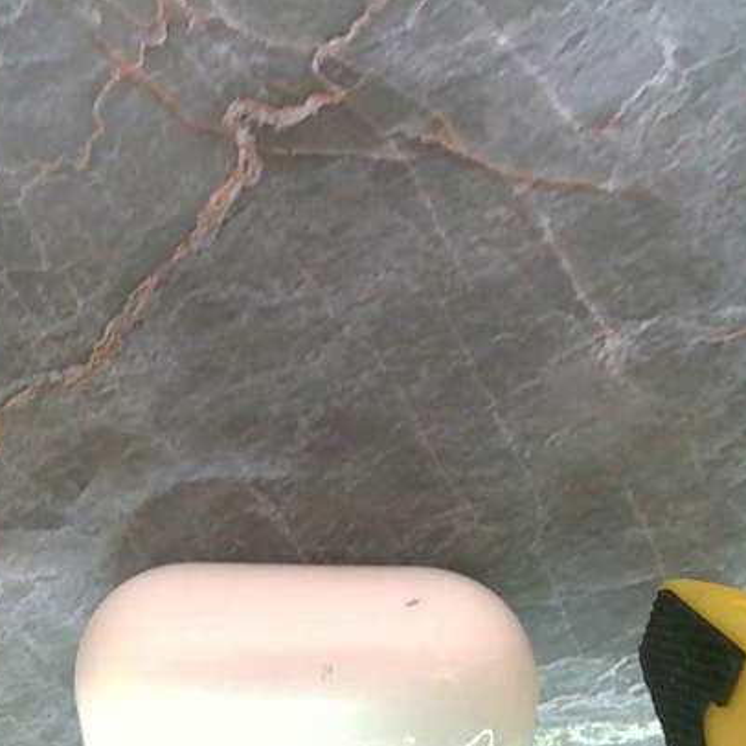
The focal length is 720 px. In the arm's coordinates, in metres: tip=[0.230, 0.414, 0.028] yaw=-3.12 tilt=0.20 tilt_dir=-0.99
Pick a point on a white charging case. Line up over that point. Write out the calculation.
White charging case: at (307, 664)
Going straight down, the gripper lands at: (307, 611)
Gap right in the image ≈ 0.001 m
Gap up in the image ≈ -0.002 m
Image right, in the arm's axes = (cos(yaw), sin(yaw)) = (cos(-3.12), sin(-3.12)) = (-1.000, -0.022)
Image up, in the arm's axes = (-sin(yaw), cos(yaw)) = (0.022, -1.000)
Move = gap right × image right + gap up × image up = 0.001 × (-1.000, -0.022) + (-0.002) × (0.022, -1.000) = (-0.001, 0.002) m
Goal = tip + move = (0.230, 0.414) + (-0.001, 0.002) = (0.229, 0.416) m
Length of the move = √((-0.001)² + 0.002²) = 0.002 m
Lined up before the move (within 0.02 m)? 0.002 < 0.02, so yes
